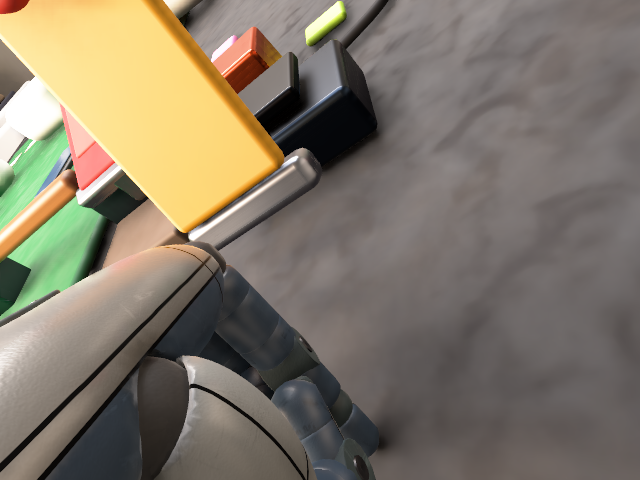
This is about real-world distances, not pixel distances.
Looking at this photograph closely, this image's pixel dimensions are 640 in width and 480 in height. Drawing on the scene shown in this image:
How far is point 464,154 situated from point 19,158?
158.6cm

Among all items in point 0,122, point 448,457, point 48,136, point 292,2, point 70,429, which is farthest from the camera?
point 0,122

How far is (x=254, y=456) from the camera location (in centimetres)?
7.9

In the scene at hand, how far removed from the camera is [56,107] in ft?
3.544

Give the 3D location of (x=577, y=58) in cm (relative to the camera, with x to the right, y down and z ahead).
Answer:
(11.3, -7.9, 20.3)

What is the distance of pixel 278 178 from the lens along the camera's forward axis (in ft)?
0.621

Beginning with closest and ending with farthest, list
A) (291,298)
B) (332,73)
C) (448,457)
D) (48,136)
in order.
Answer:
(448,457) < (291,298) < (332,73) < (48,136)

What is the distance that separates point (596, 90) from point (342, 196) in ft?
0.419

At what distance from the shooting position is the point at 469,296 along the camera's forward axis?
6.80 inches

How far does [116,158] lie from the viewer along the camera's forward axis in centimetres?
18.9

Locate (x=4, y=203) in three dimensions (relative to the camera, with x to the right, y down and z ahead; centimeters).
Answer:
(-72.3, -8.4, 106.5)

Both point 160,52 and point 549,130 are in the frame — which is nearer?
point 160,52

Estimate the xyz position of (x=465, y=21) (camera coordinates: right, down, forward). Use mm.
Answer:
(87, -130, 277)

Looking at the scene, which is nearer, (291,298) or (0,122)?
(291,298)

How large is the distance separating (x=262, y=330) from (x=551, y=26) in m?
0.204

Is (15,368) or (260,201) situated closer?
(15,368)

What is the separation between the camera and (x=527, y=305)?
157 millimetres

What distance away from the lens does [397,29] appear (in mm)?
327

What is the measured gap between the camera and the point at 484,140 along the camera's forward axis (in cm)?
21.2

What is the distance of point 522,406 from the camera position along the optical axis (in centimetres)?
14.0

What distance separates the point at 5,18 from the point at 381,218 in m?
0.171

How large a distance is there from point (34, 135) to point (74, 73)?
1.201m

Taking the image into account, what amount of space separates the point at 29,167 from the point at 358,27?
3.539 feet
